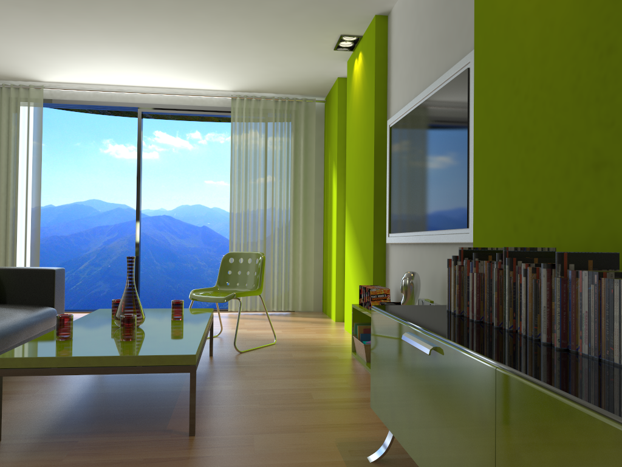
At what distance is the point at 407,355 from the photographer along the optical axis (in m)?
1.69

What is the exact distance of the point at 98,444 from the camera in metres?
2.19

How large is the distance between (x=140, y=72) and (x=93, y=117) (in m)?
7.01

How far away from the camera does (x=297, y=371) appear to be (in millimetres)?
3504

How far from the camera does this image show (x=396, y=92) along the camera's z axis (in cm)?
399

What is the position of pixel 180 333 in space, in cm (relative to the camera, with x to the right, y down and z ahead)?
(-69, 53, 284)

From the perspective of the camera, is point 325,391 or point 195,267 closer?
point 325,391

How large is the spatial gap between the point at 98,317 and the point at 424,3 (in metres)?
2.86

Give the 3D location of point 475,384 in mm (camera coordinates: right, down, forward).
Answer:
(369, 339, 1209)

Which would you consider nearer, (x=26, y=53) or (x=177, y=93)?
(x=26, y=53)

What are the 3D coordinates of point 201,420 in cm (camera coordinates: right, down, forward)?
(-51, 87, 250)

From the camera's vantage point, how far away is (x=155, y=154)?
40.7 ft

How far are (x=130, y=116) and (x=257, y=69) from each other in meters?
7.64

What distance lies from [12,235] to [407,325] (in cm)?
573

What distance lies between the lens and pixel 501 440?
1.09 m

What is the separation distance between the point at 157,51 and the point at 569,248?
446 cm

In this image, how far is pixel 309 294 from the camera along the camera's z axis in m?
6.50

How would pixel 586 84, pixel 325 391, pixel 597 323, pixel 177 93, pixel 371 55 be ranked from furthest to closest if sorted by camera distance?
pixel 177 93
pixel 371 55
pixel 325 391
pixel 586 84
pixel 597 323

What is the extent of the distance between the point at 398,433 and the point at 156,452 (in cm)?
98

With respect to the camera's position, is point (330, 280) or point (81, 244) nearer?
point (330, 280)

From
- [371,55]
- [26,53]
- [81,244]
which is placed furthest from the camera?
[81,244]

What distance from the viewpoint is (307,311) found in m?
6.63

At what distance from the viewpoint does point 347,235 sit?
5.21 meters
